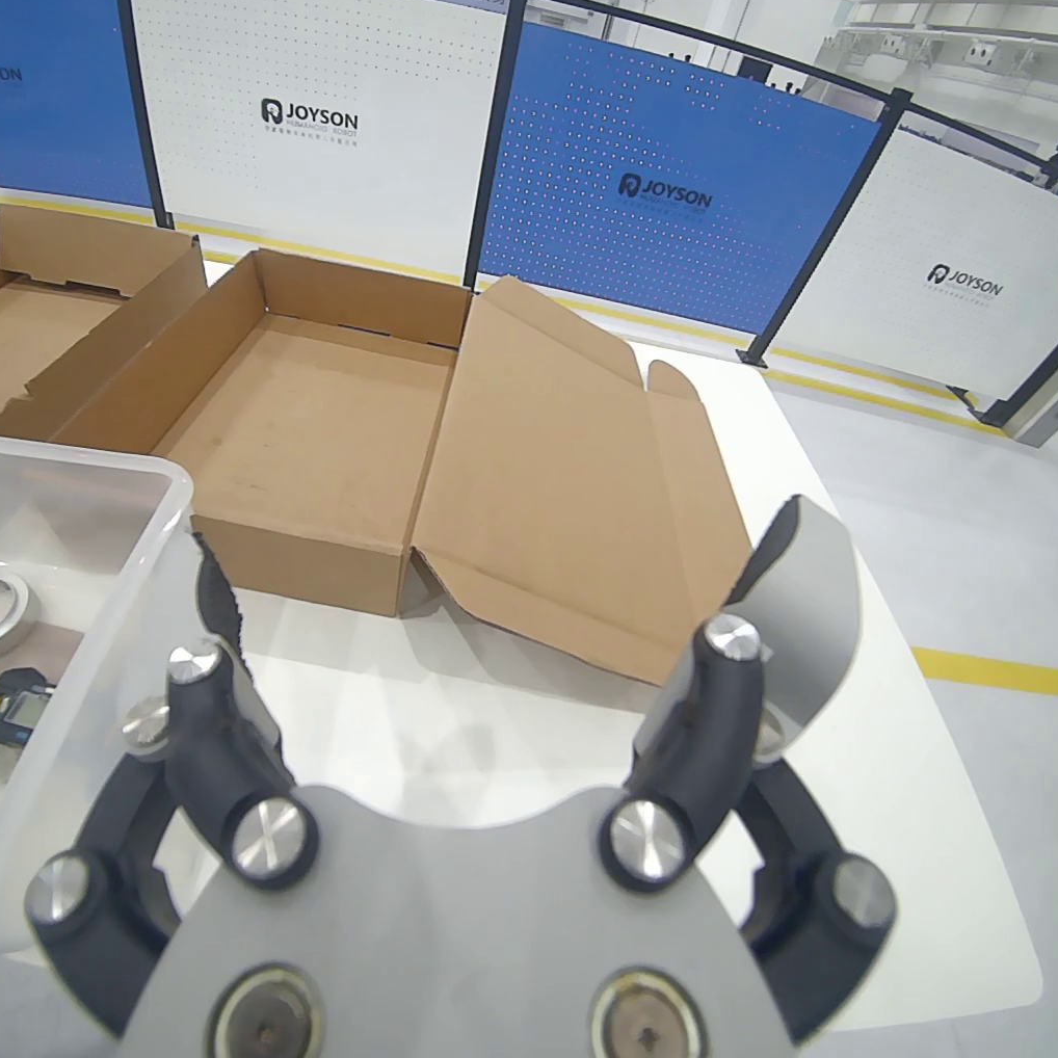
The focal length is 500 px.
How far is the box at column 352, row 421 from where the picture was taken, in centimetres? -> 41.6 cm
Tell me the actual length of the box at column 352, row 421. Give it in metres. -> 0.483 m
